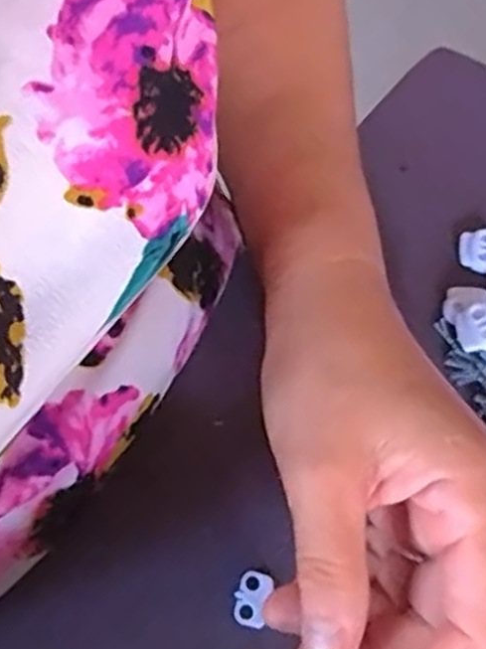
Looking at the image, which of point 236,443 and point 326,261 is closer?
point 326,261

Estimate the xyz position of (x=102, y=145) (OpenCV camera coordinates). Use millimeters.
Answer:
(-36, -46, 189)

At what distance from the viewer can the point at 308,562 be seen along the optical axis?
216 mm

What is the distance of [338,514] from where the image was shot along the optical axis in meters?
0.212

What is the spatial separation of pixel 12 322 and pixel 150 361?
0.082 metres

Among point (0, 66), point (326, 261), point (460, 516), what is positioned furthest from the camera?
point (326, 261)

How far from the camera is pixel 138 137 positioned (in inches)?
7.65

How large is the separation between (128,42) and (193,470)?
0.581ft

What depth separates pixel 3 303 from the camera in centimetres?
19.4

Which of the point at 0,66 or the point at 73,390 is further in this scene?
the point at 73,390

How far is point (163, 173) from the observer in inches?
7.95

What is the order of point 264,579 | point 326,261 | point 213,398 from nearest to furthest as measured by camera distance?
point 326,261 → point 264,579 → point 213,398

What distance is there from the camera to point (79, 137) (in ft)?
0.611

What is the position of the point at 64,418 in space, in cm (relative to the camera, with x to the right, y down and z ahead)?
(-6.1, 3.2, 25.4)

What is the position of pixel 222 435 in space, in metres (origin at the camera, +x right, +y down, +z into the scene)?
(-0.009, 0.046, 0.308)

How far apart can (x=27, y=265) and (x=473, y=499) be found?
13.5cm

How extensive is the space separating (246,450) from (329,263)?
9.4cm

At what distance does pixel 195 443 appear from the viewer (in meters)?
0.308

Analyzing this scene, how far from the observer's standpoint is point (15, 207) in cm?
18.6

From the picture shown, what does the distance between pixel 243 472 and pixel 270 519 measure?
0.84 inches

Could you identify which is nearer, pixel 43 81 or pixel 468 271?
pixel 43 81

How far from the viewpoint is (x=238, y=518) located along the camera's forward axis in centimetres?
29.0

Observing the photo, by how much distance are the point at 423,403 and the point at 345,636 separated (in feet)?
0.227
